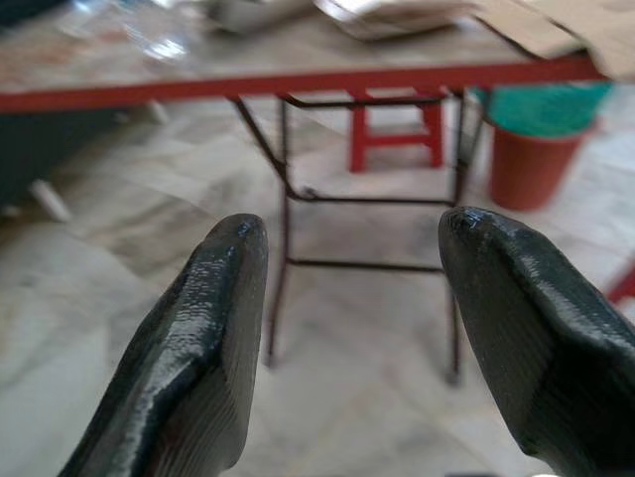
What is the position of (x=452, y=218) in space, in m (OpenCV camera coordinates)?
(0.032, -0.004, 0.095)

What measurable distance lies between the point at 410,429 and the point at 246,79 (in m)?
0.774

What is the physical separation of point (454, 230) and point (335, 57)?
0.241 metres

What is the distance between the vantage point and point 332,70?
283mm

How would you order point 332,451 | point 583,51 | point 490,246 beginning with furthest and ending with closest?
point 332,451 → point 583,51 → point 490,246

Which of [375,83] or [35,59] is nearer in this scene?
[375,83]

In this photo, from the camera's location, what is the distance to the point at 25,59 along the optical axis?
378mm

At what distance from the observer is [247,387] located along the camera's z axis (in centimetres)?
7.3

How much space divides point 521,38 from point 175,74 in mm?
254

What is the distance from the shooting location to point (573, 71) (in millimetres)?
251

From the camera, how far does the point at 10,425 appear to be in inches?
35.00

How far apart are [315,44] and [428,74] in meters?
0.098

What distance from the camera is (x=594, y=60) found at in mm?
245

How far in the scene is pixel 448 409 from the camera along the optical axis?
33.17 inches

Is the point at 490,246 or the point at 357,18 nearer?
the point at 490,246

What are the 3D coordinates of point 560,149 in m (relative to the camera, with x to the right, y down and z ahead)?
(0.593, -0.214, 0.984)

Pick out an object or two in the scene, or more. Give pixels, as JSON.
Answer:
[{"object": "red bucket", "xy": [530, 149]}]

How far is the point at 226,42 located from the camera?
0.341 metres
